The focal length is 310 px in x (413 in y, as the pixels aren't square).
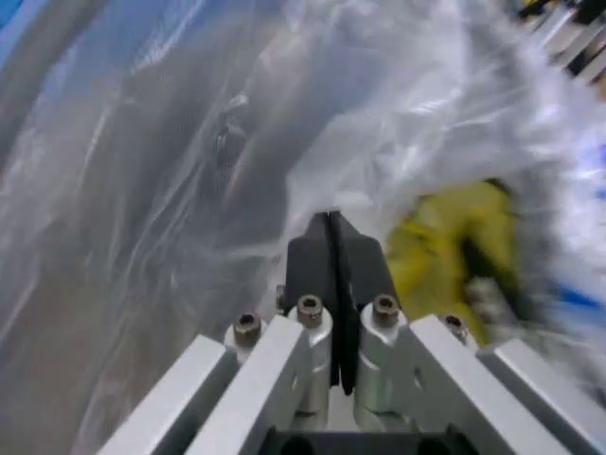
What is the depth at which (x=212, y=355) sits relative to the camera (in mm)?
73

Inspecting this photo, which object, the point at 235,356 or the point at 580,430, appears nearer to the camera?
the point at 580,430

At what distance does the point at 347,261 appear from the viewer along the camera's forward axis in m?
0.11

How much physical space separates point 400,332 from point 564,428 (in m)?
0.03

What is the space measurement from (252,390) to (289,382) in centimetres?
1.2

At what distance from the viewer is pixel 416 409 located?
0.246 feet

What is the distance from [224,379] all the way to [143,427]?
20 mm

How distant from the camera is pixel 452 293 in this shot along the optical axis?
175 millimetres

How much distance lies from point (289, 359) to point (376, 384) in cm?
3.2

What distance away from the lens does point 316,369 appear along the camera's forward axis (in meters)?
0.09

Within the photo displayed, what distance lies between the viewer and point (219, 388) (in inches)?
2.87

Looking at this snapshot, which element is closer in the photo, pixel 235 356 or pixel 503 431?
pixel 503 431

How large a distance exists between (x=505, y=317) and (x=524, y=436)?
0.433 ft

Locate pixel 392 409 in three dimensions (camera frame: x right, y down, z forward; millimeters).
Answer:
(27, 39, 88)

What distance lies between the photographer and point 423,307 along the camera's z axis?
7.07 inches

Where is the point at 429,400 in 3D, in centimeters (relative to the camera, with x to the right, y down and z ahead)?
(3.0, 2.9, 7.0)

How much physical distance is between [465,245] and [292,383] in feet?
0.48

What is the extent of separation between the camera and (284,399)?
0.07 meters

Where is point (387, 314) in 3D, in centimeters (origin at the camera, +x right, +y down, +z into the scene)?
(2.4, 1.7, 8.5)

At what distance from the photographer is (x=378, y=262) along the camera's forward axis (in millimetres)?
108
